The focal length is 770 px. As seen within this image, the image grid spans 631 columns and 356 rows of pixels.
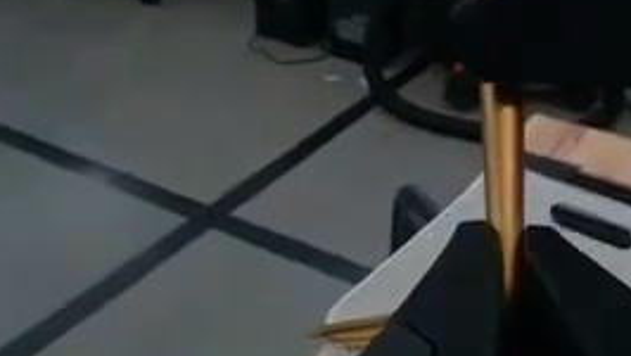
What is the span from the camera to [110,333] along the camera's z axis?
5.727 ft

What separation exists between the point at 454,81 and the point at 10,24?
1848 millimetres

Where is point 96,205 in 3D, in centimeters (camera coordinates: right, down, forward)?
(-56.9, 6.9, 218.1)

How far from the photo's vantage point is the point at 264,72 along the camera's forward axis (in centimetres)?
288.5

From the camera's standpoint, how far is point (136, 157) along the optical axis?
7.825 ft

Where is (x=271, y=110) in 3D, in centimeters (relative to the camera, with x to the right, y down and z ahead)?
(-13.6, -22.9, 263.8)

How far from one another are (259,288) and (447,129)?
911 millimetres

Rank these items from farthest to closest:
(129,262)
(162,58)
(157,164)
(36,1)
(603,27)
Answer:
1. (36,1)
2. (162,58)
3. (157,164)
4. (129,262)
5. (603,27)

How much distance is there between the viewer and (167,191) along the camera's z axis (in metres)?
2.221

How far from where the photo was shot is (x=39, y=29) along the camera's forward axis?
328.0 cm

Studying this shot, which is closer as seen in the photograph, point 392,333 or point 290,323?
point 392,333

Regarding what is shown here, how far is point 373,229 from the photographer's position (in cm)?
202.6

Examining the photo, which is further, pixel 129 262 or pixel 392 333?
pixel 129 262

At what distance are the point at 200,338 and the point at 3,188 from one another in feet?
2.866

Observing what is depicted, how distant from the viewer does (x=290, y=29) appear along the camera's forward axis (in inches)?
122.26

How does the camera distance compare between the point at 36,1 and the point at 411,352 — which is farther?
the point at 36,1

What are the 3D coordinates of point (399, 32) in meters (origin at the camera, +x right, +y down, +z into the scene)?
(0.322, -0.551, 2.870)

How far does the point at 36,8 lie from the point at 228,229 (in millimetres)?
1923

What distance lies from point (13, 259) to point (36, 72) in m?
1.144

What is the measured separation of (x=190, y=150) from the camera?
7.930ft

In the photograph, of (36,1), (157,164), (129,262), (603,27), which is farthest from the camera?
(36,1)

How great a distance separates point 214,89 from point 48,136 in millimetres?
557

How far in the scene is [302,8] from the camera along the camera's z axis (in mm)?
3015
